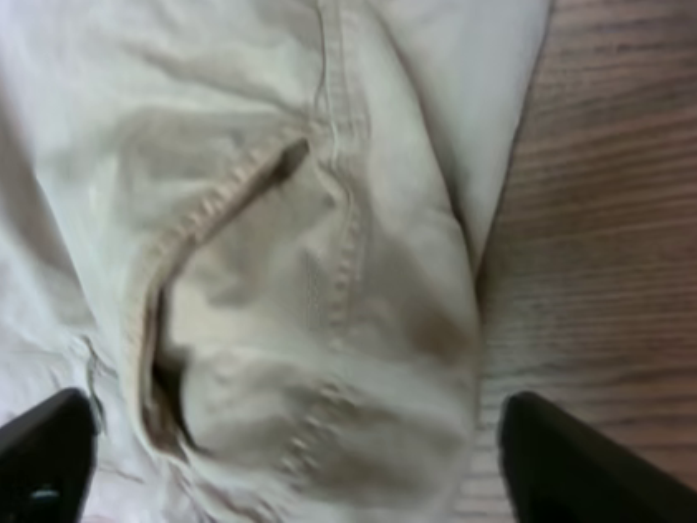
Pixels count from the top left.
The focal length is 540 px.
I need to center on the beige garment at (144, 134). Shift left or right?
Hmm, left.
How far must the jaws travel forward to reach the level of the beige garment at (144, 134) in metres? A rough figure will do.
The beige garment at (144, 134): 0.15 m.
